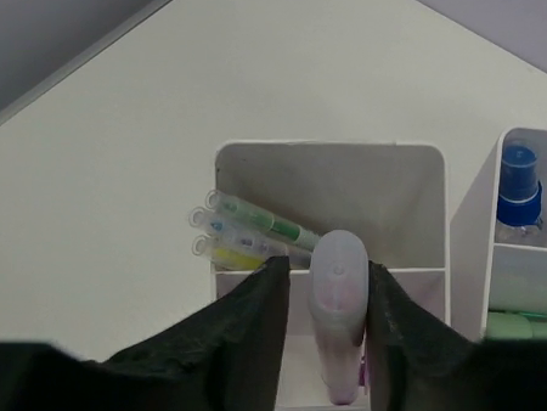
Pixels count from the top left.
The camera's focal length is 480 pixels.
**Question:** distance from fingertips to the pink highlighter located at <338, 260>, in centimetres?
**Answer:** 2.7 cm

